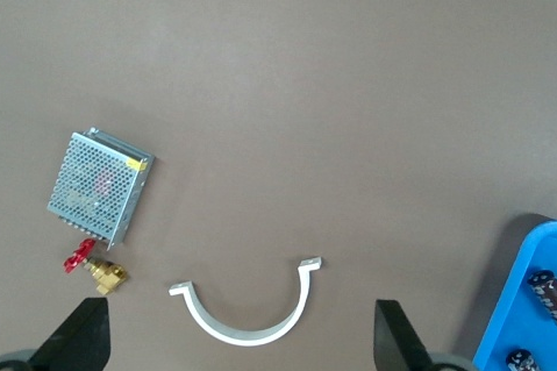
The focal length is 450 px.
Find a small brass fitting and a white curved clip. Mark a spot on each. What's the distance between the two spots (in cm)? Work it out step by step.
Small brass fitting: pixel (109, 276), depth ≈ 59.4 cm
White curved clip: pixel (231, 335), depth ≈ 58.0 cm
Offset across the image ≈ 17.8 cm
Depth offset = 59.4 − 58.0 = 1.4 cm
Total distance = √(offset across the image² + depth offset²) = √(17.8² + 1.4²) = 17.9 cm
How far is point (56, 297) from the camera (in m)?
0.63
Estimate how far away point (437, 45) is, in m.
0.53
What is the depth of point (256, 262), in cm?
58.2
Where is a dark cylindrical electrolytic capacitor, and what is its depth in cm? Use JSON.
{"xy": [543, 283], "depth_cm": 49.6}
